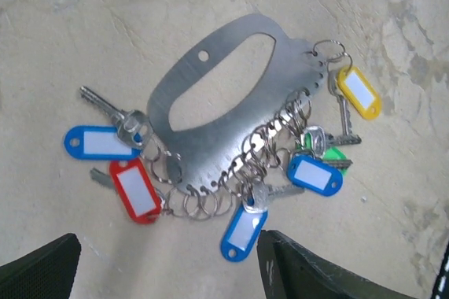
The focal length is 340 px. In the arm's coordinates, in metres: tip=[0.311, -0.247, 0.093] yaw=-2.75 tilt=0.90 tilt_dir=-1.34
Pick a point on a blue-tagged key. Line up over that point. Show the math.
Blue-tagged key: at (91, 142)
Going straight down, the gripper lands at: (154, 224)
Offset right in the picture ≈ -0.041 m
Offset up in the picture ≈ 0.052 m
Picture right, in the arm's axes = (cos(yaw), sin(yaw)) = (cos(-2.75), sin(-2.75)) = (-0.924, -0.382)
Picture up, in the arm's axes = (-sin(yaw), cos(yaw)) = (0.382, -0.924)
Move = offset right × picture right + offset up × picture up = -0.041 × (-0.924, -0.382) + 0.052 × (0.382, -0.924) = (0.058, -0.032) m
Goal = tip + move = (0.311, -0.247) + (0.058, -0.032) = (0.369, -0.279) m
Distance to move = √(0.058² + (-0.032)²) = 0.066 m
Lined up before moving (within 0.02 m)? 0.066 ≥ 0.02, so no
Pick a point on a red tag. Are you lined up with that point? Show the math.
Red tag: at (140, 199)
Going straight down, the gripper lands at: (154, 224)
Offset right in the picture ≈ -0.009 m
Offset up in the picture ≈ 0.017 m
Picture right, in the arm's axes = (cos(yaw), sin(yaw)) = (cos(-2.75), sin(-2.75)) = (-0.924, -0.382)
Picture up, in the arm's axes = (-sin(yaw), cos(yaw)) = (0.382, -0.924)
Move = offset right × picture right + offset up × picture up = -0.009 × (-0.924, -0.382) + 0.017 × (0.382, -0.924) = (0.015, -0.012) m
Goal = tip + move = (0.311, -0.247) + (0.015, -0.012) = (0.326, -0.259) m
Distance to move = √(0.015² + (-0.012)²) = 0.019 m
Lined up (within 0.02 m)? 0.019 < 0.02, so yes
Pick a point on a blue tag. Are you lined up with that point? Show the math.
Blue tag: at (247, 223)
Going straight down, the gripper lands at: (154, 224)
Offset right in the picture ≈ 0.066 m
Offset up in the picture ≈ 0.000 m
Picture right, in the arm's axes = (cos(yaw), sin(yaw)) = (cos(-2.75), sin(-2.75)) = (-0.924, -0.382)
Picture up, in the arm's axes = (-sin(yaw), cos(yaw)) = (0.382, -0.924)
Move = offset right × picture right + offset up × picture up = 0.066 × (-0.924, -0.382) + 0.000 × (0.382, -0.924) = (-0.061, -0.025) m
Goal = tip + move = (0.311, -0.247) + (-0.061, -0.025) = (0.250, -0.272) m
Distance to move = √((-0.061)² + (-0.025)²) = 0.066 m
Lined up (within 0.02 m)? 0.066 ≥ 0.02, so no
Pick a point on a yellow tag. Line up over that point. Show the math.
Yellow tag: at (353, 85)
Going straight down, the gripper lands at: (154, 224)
Offset right in the picture ≈ 0.153 m
Offset up in the picture ≈ 0.107 m
Picture right, in the arm's axes = (cos(yaw), sin(yaw)) = (cos(-2.75), sin(-2.75)) = (-0.924, -0.382)
Picture up, in the arm's axes = (-sin(yaw), cos(yaw)) = (0.382, -0.924)
Move = offset right × picture right + offset up × picture up = 0.153 × (-0.924, -0.382) + 0.107 × (0.382, -0.924) = (-0.100, -0.157) m
Goal = tip + move = (0.311, -0.247) + (-0.100, -0.157) = (0.211, -0.404) m
Distance to move = √((-0.100)² + (-0.157)²) = 0.186 m
Lined up before moving (within 0.02 m)? 0.186 ≥ 0.02, so no
